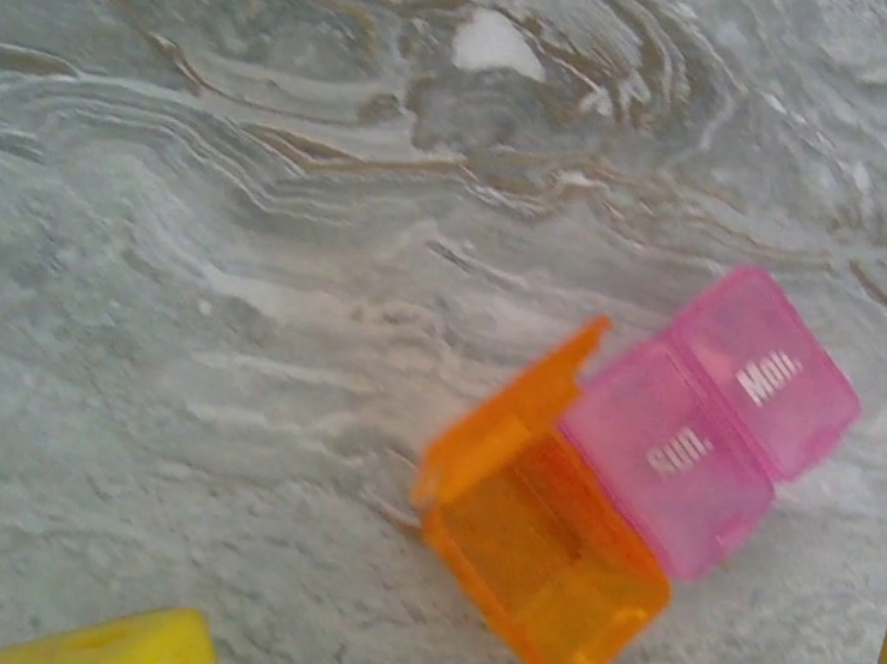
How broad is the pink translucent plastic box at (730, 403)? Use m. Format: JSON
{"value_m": 0.038}
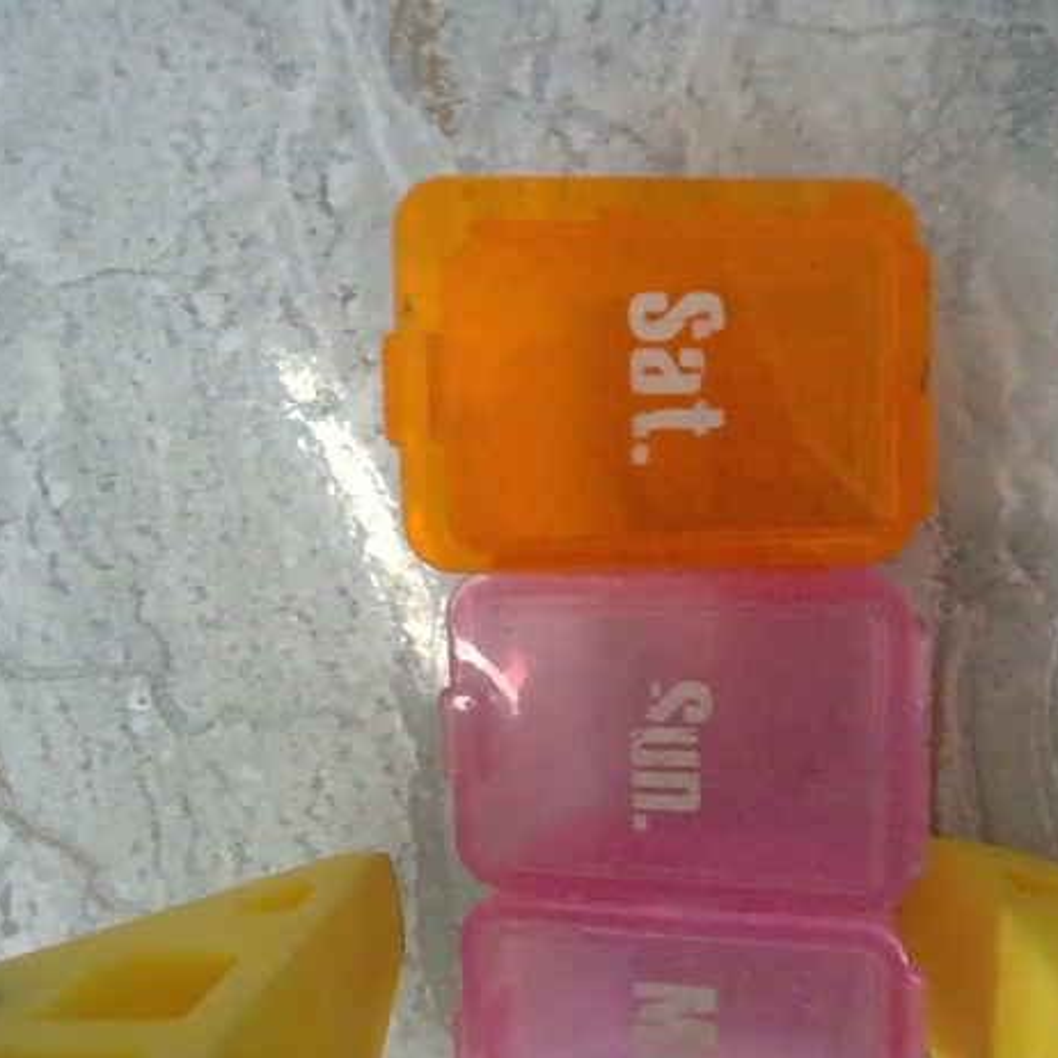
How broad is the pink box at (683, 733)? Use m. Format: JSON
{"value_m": 0.029}
